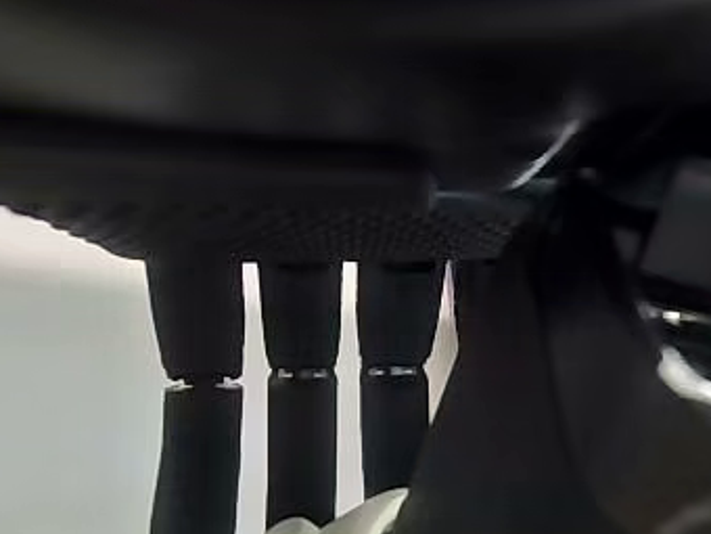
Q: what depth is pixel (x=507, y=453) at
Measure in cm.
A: 6.1 cm
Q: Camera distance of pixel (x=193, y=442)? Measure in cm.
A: 14.0 cm
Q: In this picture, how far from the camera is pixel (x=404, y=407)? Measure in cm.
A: 14.9 cm
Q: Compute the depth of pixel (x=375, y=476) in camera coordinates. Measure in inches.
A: 5.8 in
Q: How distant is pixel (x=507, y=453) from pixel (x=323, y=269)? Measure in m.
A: 0.077 m
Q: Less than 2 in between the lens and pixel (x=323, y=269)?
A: No
